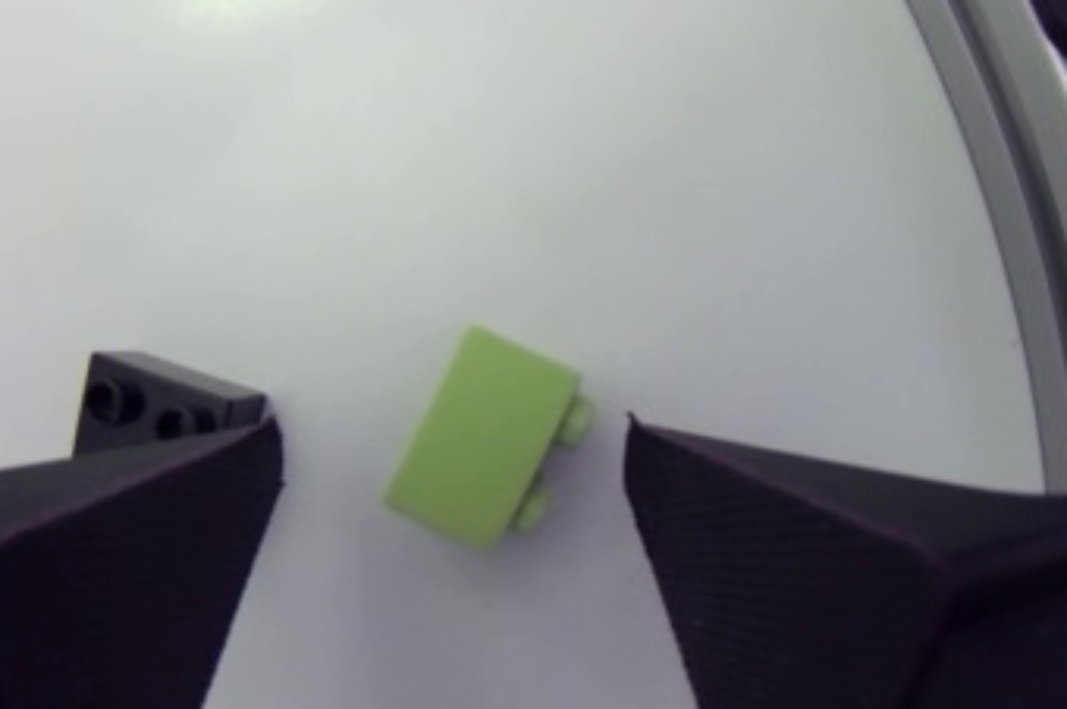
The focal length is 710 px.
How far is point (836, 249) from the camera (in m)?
0.133
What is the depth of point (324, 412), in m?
0.137
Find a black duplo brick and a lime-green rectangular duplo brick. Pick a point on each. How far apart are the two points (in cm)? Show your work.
Black duplo brick: at (167, 403), depth ≈ 12.1 cm
Lime-green rectangular duplo brick: at (487, 434), depth ≈ 10.4 cm
Difference across the image ≈ 5.7 cm
Depth difference = 12.1 - 10.4 = 1.7 cm
Total distance = √(difference across the image² + depth difference²) = √(5.7² + 1.7²) = 5.9 cm
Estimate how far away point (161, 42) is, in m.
0.150
